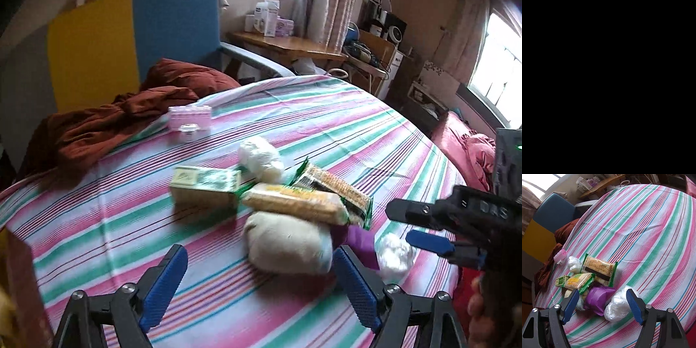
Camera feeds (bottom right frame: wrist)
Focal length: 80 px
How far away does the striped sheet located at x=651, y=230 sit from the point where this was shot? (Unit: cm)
roughly 17.6 cm
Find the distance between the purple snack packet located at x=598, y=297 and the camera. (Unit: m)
roughly 0.138 m
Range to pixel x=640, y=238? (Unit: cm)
roughly 18.4 cm
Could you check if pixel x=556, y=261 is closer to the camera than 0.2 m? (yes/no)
no
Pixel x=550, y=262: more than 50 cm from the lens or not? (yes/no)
no
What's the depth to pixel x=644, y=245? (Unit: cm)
roughly 17.2 cm
